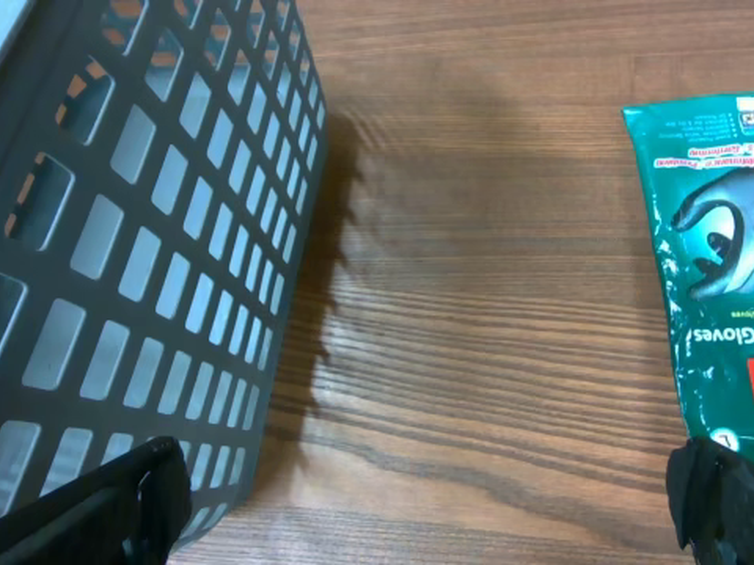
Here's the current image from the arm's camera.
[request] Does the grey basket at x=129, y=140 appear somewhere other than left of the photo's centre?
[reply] no
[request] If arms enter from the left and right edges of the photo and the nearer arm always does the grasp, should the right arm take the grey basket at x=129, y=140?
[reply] no
